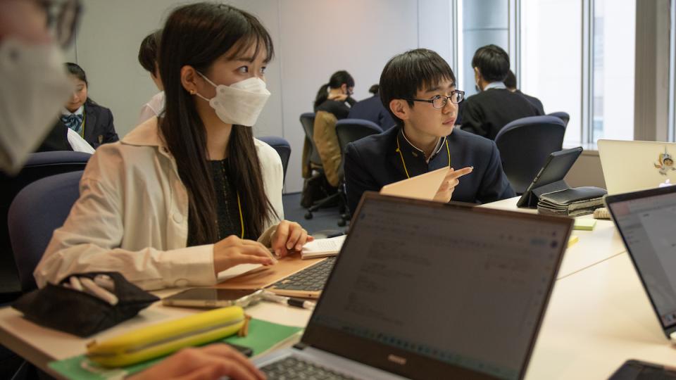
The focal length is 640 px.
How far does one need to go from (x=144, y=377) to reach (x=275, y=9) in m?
6.49

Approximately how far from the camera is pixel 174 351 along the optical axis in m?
1.05

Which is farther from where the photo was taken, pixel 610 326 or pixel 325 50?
pixel 325 50

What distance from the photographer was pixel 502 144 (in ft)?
13.4

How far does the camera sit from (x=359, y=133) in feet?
17.0

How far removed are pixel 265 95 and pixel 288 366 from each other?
107 cm

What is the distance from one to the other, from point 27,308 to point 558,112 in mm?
4489

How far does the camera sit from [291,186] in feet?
24.1

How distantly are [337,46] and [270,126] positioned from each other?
1.29m

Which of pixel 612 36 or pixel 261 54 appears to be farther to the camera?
pixel 612 36

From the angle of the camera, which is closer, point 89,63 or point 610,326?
point 610,326

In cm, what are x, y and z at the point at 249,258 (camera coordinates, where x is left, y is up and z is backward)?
(20, -15, -143)

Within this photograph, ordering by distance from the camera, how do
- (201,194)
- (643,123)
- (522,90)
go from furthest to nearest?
(522,90), (643,123), (201,194)

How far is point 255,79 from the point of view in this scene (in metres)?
1.86

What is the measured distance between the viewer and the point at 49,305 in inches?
47.6

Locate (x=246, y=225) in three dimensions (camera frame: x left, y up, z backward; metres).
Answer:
(0.27, -0.11, -1.91)

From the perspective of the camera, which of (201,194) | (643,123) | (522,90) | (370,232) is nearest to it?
(370,232)

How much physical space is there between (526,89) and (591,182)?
193 centimetres

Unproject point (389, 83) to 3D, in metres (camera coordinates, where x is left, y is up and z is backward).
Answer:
(-0.20, 0.42, -2.54)

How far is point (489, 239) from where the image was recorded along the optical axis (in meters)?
0.92

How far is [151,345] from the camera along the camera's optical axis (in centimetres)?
103

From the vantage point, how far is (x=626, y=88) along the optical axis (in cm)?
573

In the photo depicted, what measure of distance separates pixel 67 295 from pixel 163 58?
820mm
